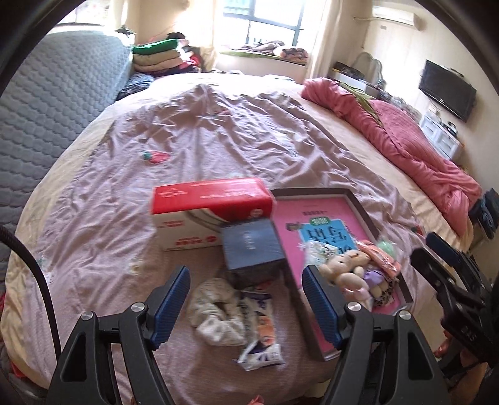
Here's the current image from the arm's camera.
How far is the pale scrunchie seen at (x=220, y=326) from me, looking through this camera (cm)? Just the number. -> 19.1
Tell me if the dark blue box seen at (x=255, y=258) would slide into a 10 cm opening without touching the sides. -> Yep.
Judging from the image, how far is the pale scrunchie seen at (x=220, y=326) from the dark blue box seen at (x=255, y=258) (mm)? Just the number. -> 95
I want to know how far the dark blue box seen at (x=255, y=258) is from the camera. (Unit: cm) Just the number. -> 23.5
